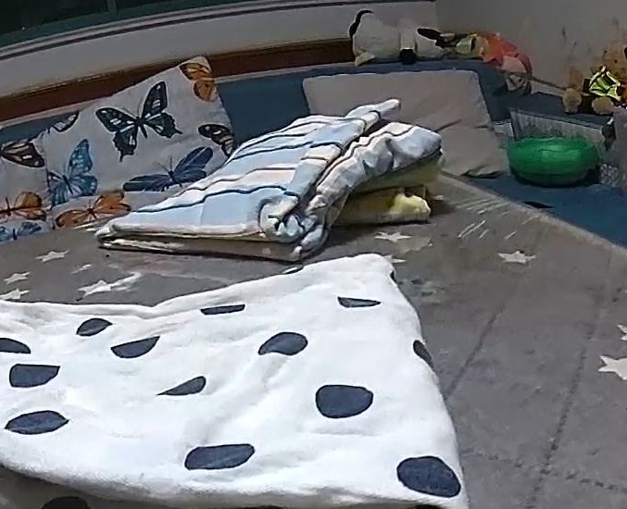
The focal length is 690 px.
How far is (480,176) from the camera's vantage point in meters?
2.04

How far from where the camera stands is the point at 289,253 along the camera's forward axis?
1.529ft

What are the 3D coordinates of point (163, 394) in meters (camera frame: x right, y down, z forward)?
(-0.054, 0.050, 0.242)

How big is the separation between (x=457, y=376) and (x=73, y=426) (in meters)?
0.17

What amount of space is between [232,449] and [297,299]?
12.2 cm

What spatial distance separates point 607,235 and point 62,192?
143.3cm

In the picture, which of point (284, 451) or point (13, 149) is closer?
point (284, 451)

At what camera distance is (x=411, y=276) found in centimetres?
42.6

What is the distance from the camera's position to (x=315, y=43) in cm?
261.4

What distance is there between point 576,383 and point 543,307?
84 mm

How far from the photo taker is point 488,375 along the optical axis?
0.989 ft

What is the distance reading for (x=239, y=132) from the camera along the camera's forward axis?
2132 mm

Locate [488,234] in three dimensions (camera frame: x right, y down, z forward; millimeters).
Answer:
(129, -19, 502)

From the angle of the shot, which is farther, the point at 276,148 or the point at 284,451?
the point at 276,148

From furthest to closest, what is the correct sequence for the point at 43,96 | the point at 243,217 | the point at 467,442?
the point at 43,96, the point at 243,217, the point at 467,442

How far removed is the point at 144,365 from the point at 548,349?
0.631ft

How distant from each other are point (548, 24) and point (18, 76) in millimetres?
1960

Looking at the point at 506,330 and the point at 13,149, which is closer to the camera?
the point at 506,330

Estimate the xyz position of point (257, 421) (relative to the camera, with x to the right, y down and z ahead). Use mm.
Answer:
(-19, 56, 227)

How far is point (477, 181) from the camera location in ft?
6.47

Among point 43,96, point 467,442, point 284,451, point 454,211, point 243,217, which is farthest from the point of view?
point 43,96

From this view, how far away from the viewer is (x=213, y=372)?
259 millimetres

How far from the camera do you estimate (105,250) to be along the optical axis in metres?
0.56
